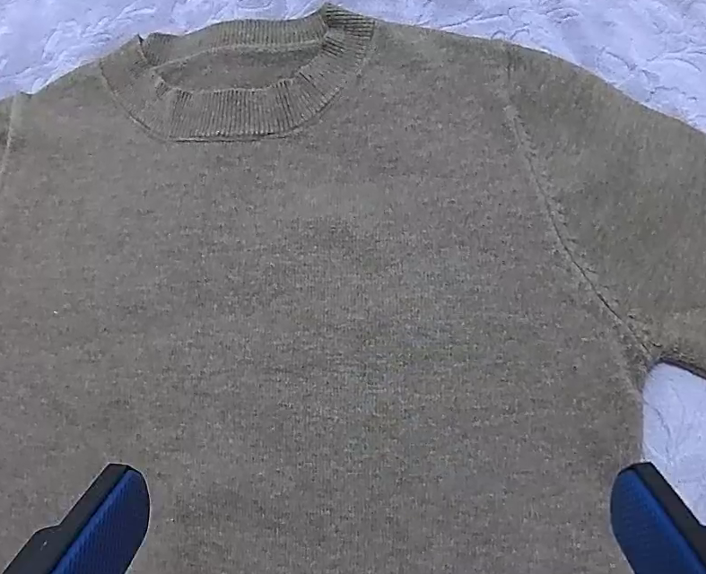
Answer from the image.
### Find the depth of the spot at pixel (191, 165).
It's about 293 mm away.

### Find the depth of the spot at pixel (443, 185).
It's about 274 mm away.

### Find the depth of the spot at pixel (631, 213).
It's about 256 mm away.

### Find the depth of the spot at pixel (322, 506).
It's about 229 mm away.

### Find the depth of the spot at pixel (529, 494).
It's about 220 mm away.

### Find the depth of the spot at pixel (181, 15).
It's about 338 mm away.

